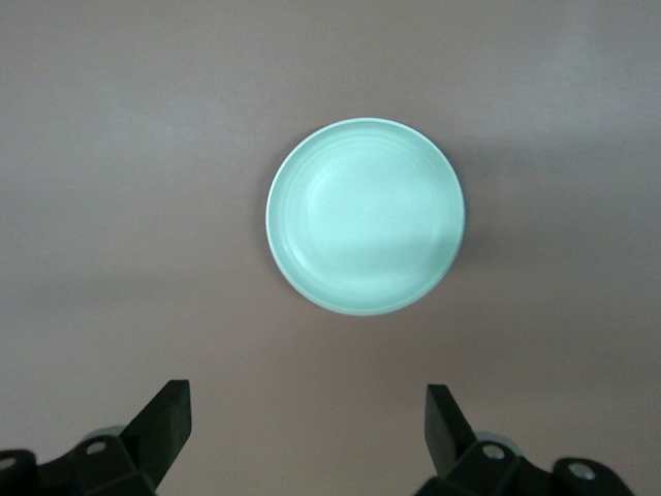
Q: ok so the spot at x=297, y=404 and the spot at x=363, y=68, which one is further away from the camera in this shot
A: the spot at x=297, y=404
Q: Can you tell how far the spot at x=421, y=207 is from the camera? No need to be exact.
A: 414 mm
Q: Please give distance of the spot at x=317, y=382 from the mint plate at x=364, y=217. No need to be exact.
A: 202 mm
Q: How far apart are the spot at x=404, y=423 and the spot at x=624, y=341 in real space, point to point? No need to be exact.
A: 276 mm
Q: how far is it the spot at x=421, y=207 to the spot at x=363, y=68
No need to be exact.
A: 148 mm
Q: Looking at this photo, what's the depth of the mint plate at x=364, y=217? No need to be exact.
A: 416 mm
